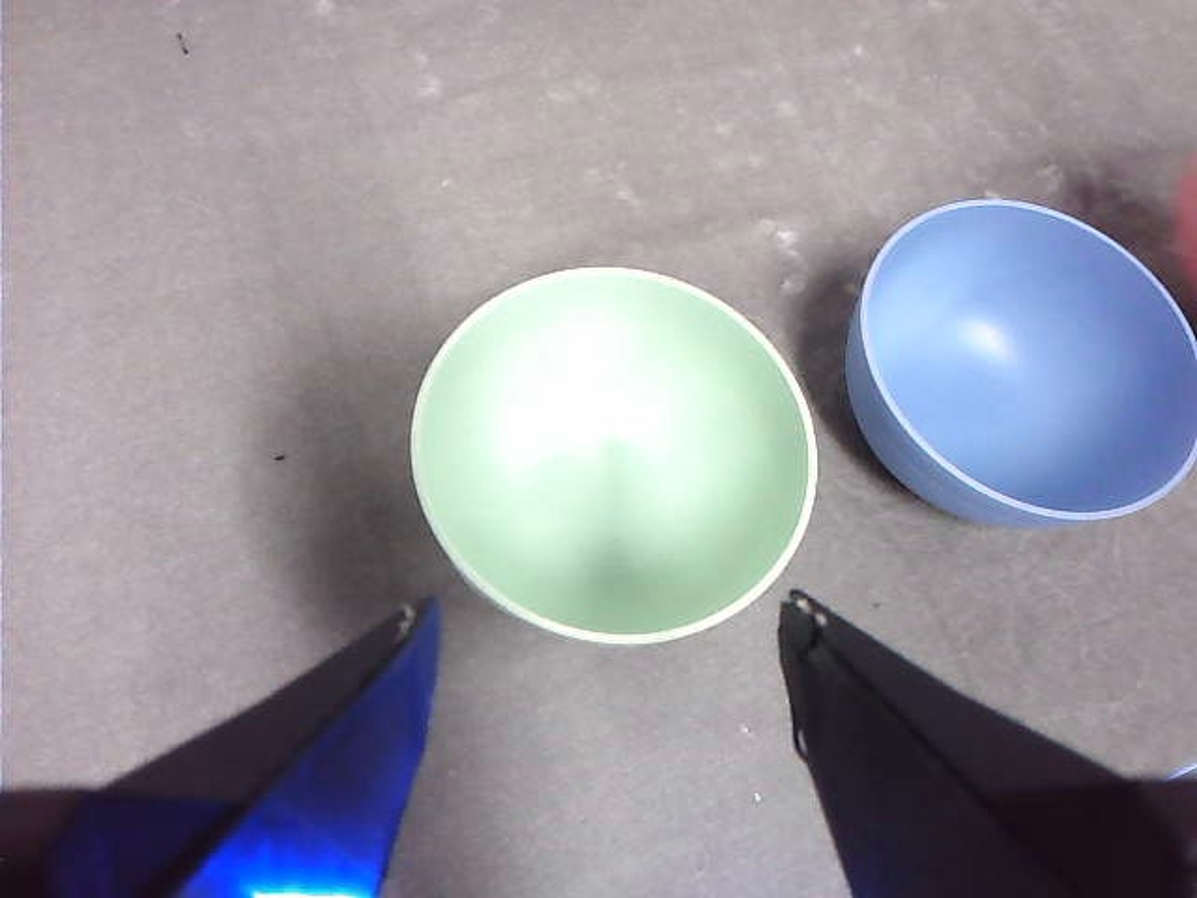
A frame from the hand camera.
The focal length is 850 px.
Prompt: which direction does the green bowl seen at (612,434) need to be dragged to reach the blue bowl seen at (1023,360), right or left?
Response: Right

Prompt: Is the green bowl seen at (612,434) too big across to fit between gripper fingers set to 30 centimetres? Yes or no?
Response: No

